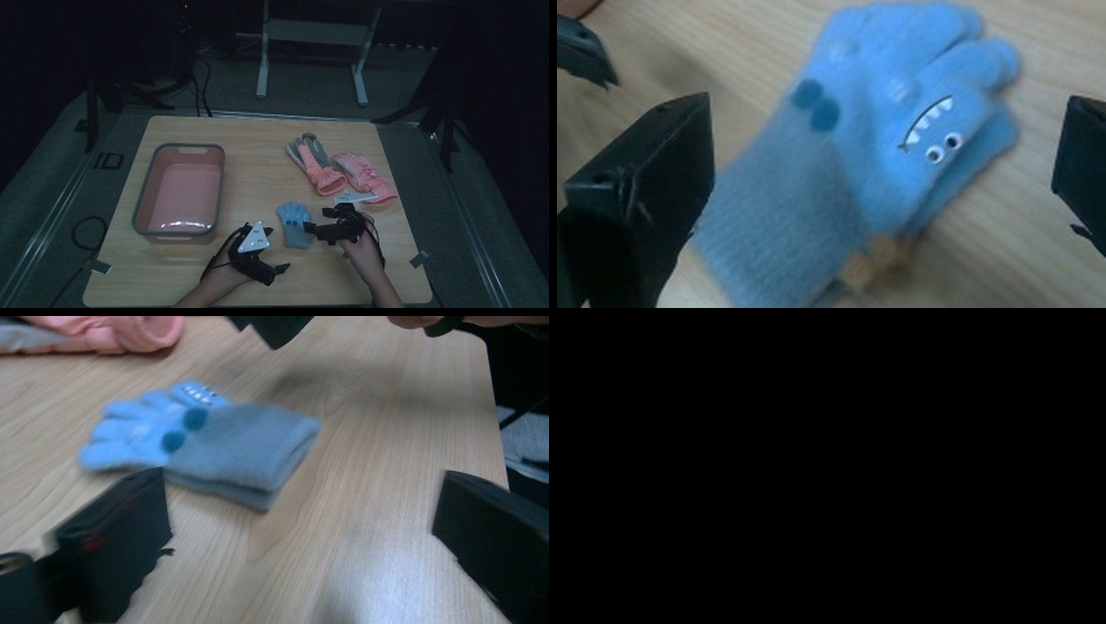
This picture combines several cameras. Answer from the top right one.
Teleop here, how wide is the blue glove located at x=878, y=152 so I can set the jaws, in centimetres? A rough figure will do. roughly 8 centimetres
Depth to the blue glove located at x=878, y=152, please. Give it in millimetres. roughly 160 millimetres
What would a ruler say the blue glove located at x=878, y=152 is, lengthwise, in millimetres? roughly 142 millimetres
